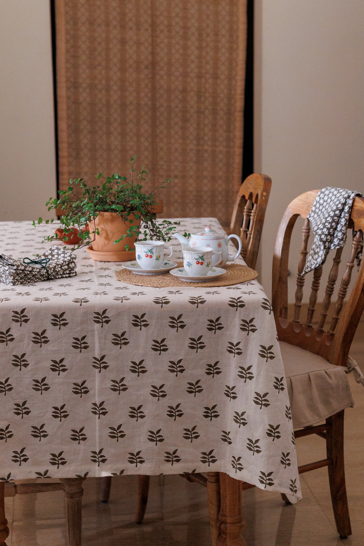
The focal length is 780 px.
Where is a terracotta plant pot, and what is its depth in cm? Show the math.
Pixel: (110, 235)
Edge pixels: (110, 261), (112, 212)
Span in the image = √((112 - 110)² + (261 - 212)²) = 49 px
Physical span ≈ 14.7 cm
Distance from the camera = focal length · physical span / span in the image = 780 · 14.7 / 49 = 234.0 cm
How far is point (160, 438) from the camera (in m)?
1.98
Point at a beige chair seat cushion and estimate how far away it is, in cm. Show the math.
Pixel: (313, 386)
Edge pixels: (283, 341), (330, 414)
Span in the image = √((330 - 283)² + (414 - 341)²) = 87 px
Physical span ≈ 25.7 cm
Distance from the camera = focal length · physical span / span in the image = 780 · 25.7 / 87 = 230.4 cm
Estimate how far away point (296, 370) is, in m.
2.32
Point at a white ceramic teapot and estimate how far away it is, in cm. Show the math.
Pixel: (211, 242)
Edge pixels: (173, 234), (240, 250)
Span in the image = √((240 - 173)² + (250 - 234)²) = 69 px
Physical span ≈ 19.6 cm
Distance from the camera = focal length · physical span / span in the image = 780 · 19.6 / 69 = 221.6 cm
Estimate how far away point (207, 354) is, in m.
1.95
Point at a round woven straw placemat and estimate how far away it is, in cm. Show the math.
Pixel: (171, 280)
Edge pixels: (118, 279), (256, 275)
Span in the image = √((256 - 118)² + (279 - 275)²) = 138 px
Physical span ≈ 37.5 cm
Distance from the camera = focal length · physical span / span in the image = 780 · 37.5 / 138 = 212.0 cm
